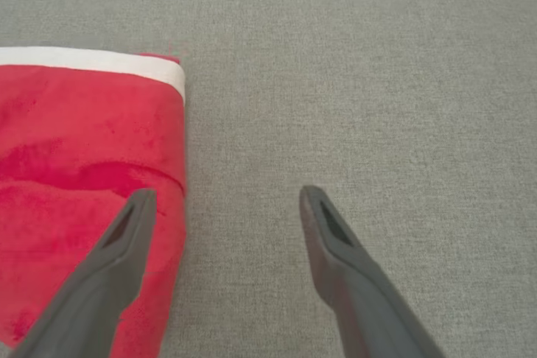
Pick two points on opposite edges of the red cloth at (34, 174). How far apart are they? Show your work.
Physical size ~ 15.8 cm
Edges: (1, 339), (60, 48)
Size in pixels = sqrt((60 - 1)**2 + (339 - 48)**2) = 297 px
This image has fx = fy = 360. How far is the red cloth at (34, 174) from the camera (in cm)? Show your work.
Distance = focal length * physical size / size in pixels = 360 * 15.8 / 297 = 19.2 cm
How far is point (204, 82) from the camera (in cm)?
24.2
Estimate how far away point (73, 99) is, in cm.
19.7
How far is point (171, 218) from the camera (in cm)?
18.8
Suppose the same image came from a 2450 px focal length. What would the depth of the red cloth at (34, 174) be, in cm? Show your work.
Distance = focal length * physical size / size in pixels = 2450 * 15.8 / 297 = 130.3 cm
